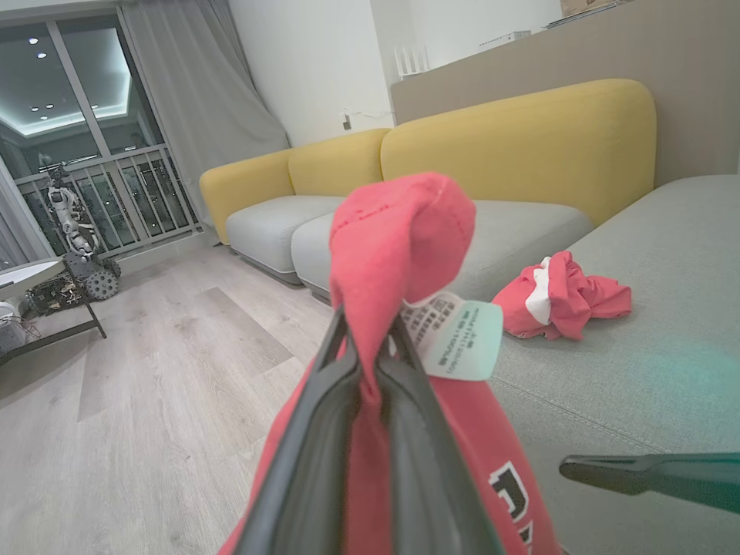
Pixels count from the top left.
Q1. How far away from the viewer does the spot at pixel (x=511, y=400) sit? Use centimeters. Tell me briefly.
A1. Around 53 centimetres.

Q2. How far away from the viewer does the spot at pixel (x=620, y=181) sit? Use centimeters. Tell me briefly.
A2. Around 111 centimetres.

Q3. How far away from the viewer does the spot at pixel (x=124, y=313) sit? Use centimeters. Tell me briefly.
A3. Around 230 centimetres.

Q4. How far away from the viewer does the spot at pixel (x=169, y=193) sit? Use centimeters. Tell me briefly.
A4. Around 357 centimetres.

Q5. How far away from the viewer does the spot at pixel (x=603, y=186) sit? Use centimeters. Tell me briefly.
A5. Around 111 centimetres.

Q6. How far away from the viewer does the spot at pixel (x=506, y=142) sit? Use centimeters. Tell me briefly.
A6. Around 132 centimetres.

